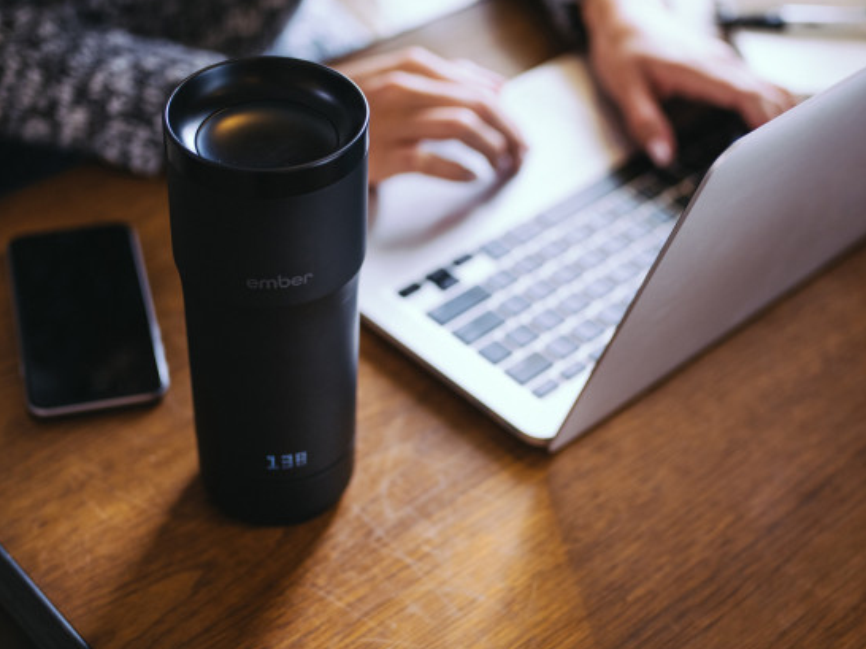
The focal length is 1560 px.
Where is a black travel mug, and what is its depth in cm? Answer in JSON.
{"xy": [272, 278], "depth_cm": 60.5}
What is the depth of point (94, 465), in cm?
72.6
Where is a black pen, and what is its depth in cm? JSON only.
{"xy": [833, 18], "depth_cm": 98.7}
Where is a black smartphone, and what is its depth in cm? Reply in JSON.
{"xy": [84, 321], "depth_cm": 76.7}
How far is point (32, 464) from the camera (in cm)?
72.5
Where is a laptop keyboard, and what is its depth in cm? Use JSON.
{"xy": [557, 278], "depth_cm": 81.1}
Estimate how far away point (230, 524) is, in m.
0.712
